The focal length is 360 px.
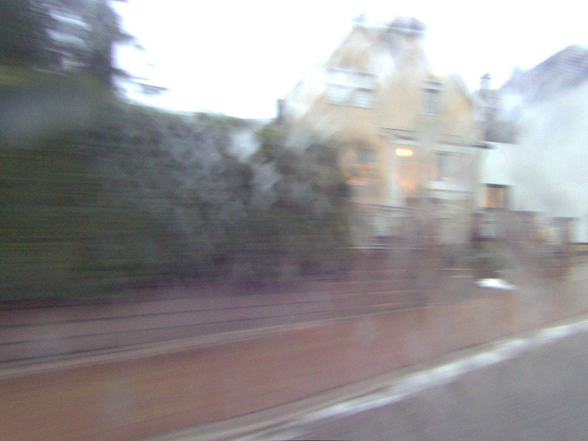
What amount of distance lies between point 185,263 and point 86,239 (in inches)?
35.8

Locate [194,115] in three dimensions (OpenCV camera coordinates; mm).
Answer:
(-1137, -1161, 4245)

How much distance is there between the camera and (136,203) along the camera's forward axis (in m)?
3.52

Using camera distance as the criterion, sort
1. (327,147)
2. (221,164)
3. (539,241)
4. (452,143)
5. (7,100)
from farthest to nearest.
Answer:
(452,143)
(539,241)
(327,147)
(221,164)
(7,100)

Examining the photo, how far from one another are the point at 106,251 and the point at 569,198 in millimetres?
13146

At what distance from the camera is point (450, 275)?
30.4 ft

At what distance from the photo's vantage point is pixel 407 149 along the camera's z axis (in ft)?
42.8

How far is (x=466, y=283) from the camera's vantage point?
815cm

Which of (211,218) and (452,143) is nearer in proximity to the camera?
(211,218)

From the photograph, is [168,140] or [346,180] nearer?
[168,140]

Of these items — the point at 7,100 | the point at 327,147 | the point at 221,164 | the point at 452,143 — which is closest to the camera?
the point at 7,100

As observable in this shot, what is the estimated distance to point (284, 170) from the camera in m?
4.45

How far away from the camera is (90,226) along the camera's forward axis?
3.35 metres

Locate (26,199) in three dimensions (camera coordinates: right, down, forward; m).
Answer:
(-2.20, -0.17, 3.10)

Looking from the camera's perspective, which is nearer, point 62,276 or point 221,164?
point 62,276

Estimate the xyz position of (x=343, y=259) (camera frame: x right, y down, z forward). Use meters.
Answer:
(0.69, 0.51, 4.96)

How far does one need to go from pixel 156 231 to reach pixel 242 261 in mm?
965

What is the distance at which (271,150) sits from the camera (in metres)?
4.36

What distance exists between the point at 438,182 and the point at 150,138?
1037 cm

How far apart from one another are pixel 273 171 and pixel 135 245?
1728 mm

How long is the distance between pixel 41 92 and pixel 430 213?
5408 millimetres

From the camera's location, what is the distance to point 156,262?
11.9ft

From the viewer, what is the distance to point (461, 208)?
470 inches
